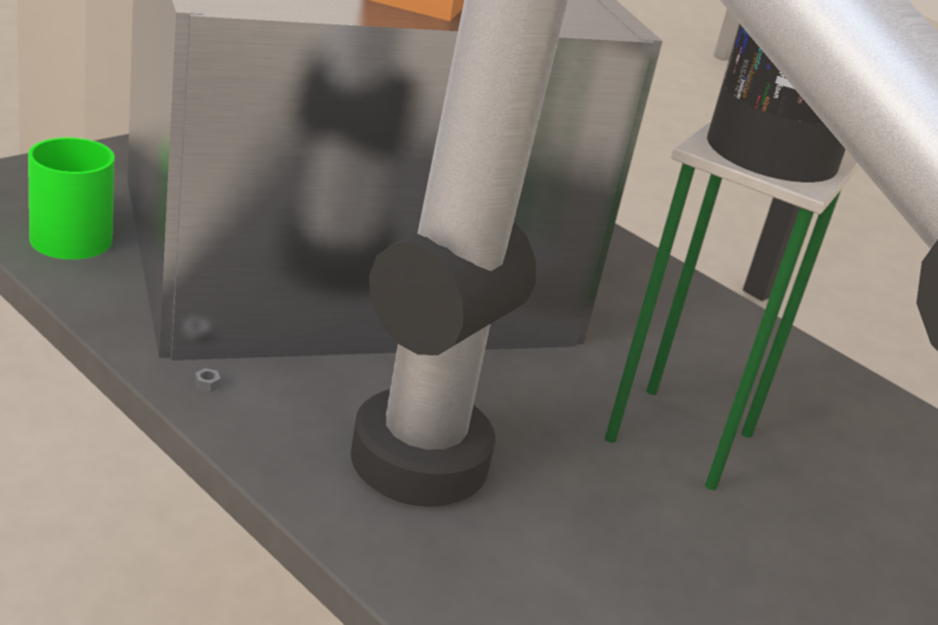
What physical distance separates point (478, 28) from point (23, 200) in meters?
0.562

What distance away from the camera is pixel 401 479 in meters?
0.814

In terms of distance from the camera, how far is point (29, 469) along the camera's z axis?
6.479 feet

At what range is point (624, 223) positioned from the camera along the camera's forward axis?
121.57 inches

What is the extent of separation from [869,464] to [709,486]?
0.148 meters

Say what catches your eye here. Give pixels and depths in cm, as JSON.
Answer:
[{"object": "nut", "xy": [207, 380], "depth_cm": 89.2}]

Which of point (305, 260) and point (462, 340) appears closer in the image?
point (462, 340)

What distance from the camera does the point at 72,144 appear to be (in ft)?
3.367

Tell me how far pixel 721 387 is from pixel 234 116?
44.8 centimetres

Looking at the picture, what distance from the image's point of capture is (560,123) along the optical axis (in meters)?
0.908

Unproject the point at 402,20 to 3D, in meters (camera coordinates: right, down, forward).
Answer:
(-0.045, -0.197, 0.843)

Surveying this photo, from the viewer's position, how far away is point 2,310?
232.9 cm

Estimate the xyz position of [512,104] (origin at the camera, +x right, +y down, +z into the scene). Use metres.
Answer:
(0.024, -0.115, 0.696)

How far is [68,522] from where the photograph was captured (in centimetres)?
188.9

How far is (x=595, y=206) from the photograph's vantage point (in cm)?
95.9

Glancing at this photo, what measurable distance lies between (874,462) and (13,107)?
2.607 metres

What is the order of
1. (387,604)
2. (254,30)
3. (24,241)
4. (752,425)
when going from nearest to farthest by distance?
(387,604) < (254,30) < (752,425) < (24,241)
